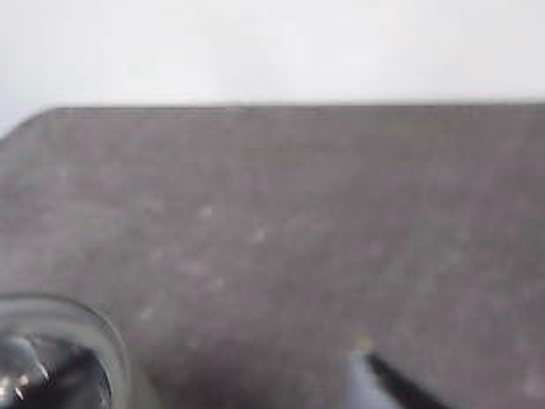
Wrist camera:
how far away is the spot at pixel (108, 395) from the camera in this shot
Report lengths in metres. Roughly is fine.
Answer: 0.43 metres.
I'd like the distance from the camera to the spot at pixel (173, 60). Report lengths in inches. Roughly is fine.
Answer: 38 inches.
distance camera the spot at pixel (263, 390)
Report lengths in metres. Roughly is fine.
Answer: 0.56 metres.
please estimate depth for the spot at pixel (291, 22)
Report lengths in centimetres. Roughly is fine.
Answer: 84 centimetres.
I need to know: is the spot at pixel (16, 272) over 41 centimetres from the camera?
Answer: Yes.
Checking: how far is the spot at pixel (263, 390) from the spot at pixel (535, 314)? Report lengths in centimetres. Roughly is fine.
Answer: 19 centimetres.
